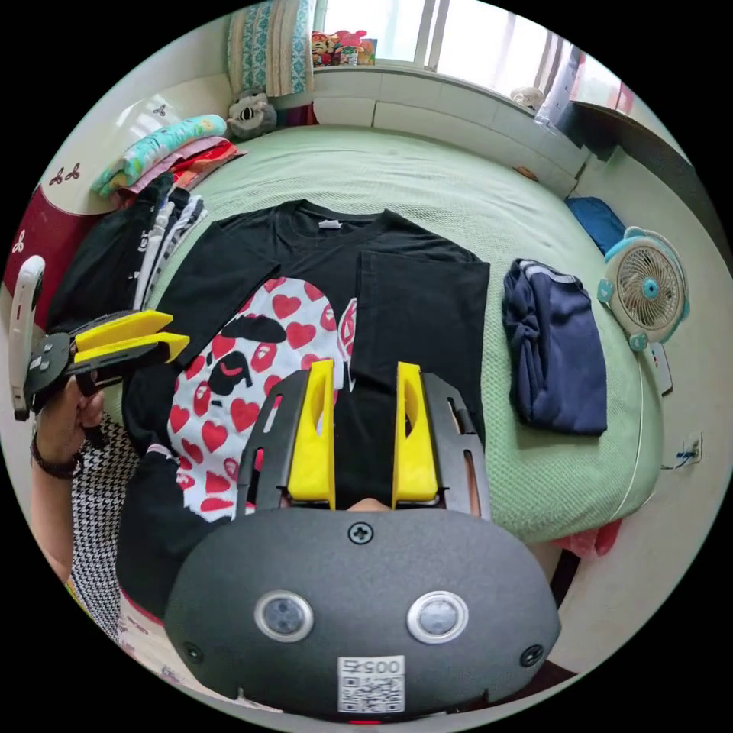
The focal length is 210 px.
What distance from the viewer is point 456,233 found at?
1.129 feet

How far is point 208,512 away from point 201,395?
0.147 meters

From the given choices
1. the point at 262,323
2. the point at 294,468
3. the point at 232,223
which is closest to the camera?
the point at 294,468

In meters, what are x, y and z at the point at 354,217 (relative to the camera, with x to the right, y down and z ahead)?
(-0.028, -0.288, 0.338)

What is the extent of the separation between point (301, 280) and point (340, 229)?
134mm

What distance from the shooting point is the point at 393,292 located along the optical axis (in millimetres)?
283

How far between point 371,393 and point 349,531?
0.189 metres

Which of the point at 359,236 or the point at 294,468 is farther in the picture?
the point at 359,236

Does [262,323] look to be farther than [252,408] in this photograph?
Yes

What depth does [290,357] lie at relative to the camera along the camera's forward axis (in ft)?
0.805

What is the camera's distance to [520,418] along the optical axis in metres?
0.230

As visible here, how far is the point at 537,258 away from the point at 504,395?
0.370 meters

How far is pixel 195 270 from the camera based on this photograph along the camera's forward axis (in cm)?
27.9

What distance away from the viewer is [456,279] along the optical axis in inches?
11.40

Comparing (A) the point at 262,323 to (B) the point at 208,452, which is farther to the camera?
(A) the point at 262,323

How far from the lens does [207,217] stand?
1.094 feet

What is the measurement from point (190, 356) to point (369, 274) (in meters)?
0.283

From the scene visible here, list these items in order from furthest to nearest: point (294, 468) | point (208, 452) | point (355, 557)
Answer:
point (208, 452) > point (294, 468) > point (355, 557)

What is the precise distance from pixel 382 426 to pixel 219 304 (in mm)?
293

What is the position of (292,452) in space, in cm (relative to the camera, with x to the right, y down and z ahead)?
(-2.8, 2.8, 7.0)

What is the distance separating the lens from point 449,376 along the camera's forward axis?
0.786 feet

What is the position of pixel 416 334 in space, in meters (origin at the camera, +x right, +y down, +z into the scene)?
(0.059, -0.048, 0.261)

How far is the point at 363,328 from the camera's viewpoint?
263 mm
